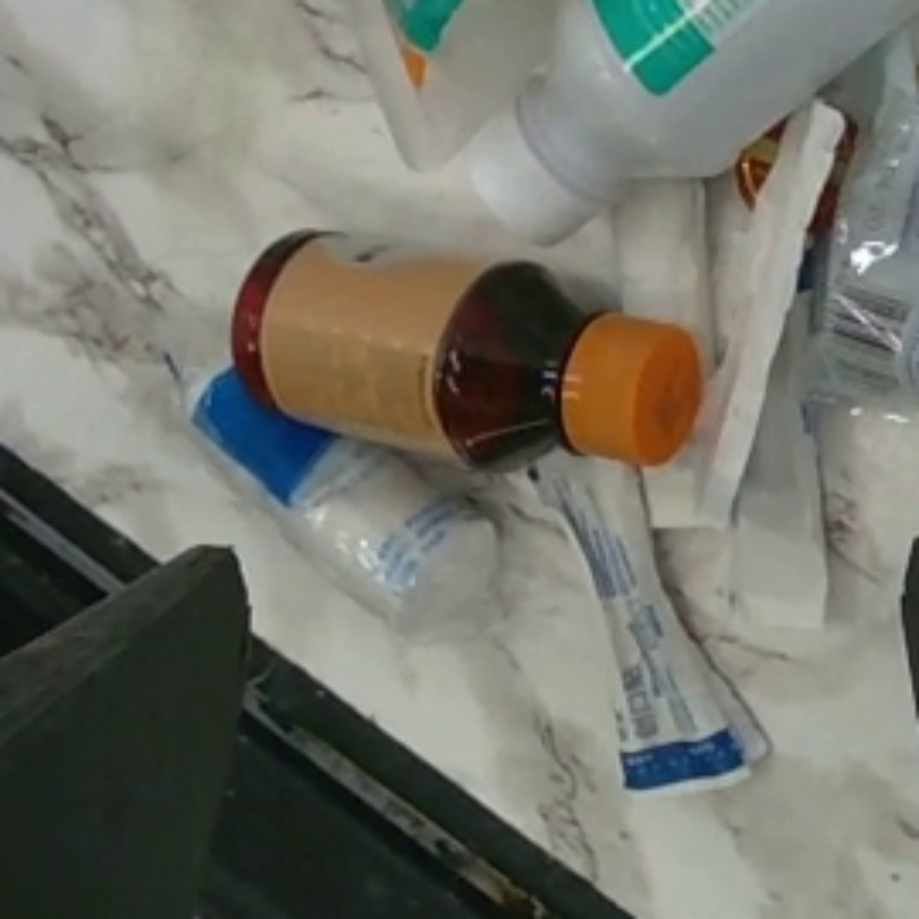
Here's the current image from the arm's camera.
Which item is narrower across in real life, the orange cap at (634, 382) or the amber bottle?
the orange cap

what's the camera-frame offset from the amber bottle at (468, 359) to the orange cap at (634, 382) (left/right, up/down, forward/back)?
right 3.3 centimetres / down 0.5 centimetres / back 1.1 centimetres

